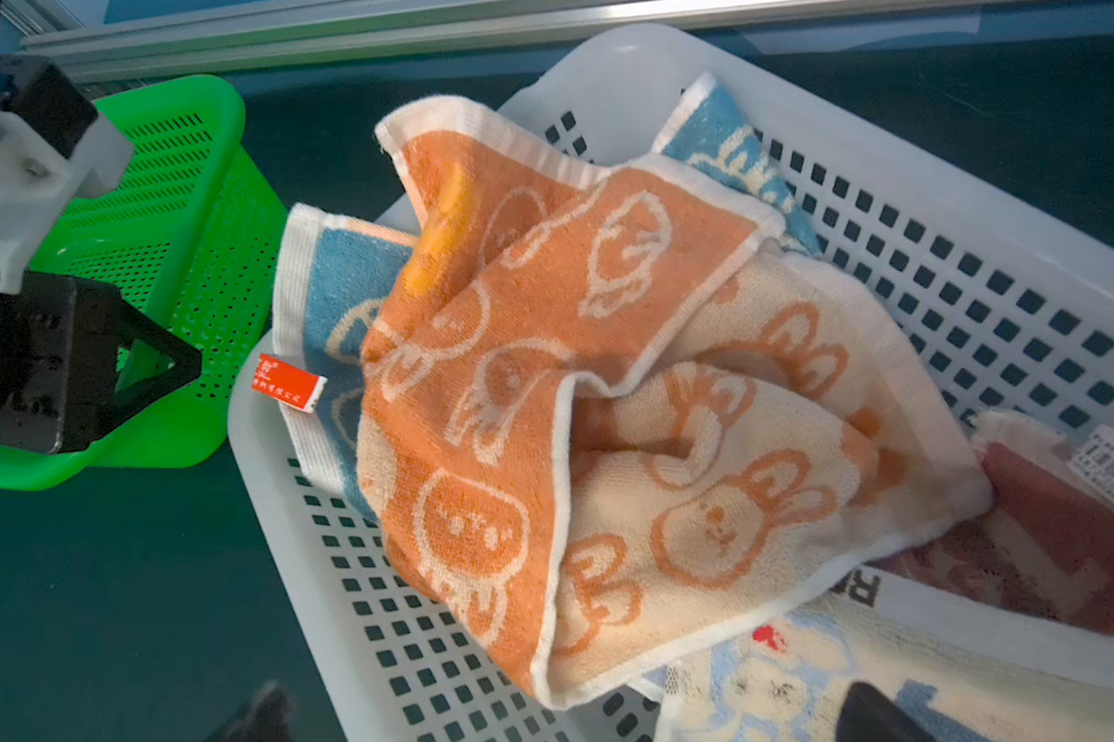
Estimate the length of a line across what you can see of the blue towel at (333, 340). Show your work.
Actual span ≈ 11.6 cm
Edge pixels: (315, 486), (349, 217)
Apparent span = √((349 - 315)² + (486 - 217)²) = 271 px
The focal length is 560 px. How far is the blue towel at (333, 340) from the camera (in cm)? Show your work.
Depth = focal length × actual span / apparent span = 560 × 11.6 / 271 = 24.0 cm
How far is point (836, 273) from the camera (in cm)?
22.6
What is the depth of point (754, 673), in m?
0.205
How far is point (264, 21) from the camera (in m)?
0.432
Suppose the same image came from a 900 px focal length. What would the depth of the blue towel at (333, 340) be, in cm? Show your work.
Depth = focal length × actual span / apparent span = 900 × 11.6 / 271 = 38.5 cm
